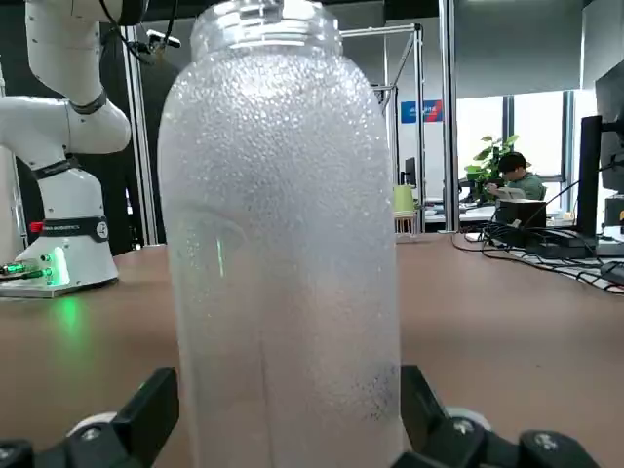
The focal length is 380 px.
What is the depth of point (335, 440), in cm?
12.8
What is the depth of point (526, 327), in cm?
46.4
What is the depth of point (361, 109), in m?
0.124
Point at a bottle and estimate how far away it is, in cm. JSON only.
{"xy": [274, 155], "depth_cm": 11.4}
